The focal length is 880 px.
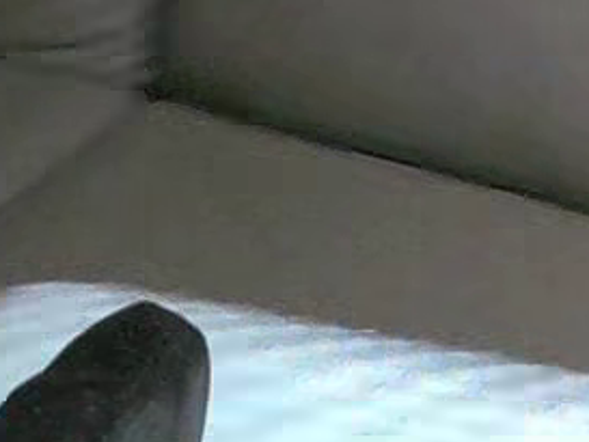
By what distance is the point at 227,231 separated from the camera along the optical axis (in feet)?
1.95

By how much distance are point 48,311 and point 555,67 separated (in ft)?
1.33

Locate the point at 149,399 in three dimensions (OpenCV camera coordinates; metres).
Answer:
(-0.013, 0.016, 0.082)

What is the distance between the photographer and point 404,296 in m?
0.54

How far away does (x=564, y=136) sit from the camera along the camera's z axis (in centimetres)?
62.0

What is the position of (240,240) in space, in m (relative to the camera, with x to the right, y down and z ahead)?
(-0.033, 0.013, 0.583)

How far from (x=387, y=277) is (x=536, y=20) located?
0.22 metres

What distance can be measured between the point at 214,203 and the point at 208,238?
0.162 feet

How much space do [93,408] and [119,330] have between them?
2.0 cm

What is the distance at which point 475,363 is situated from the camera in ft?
1.11

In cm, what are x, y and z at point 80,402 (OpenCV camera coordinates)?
(-1.8, 1.5, 7.7)

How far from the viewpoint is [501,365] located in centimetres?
33.9

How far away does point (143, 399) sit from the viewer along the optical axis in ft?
0.26

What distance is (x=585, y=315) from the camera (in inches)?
21.08

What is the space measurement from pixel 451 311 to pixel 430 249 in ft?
0.20

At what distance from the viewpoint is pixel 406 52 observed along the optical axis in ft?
2.15

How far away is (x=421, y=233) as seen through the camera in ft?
1.95
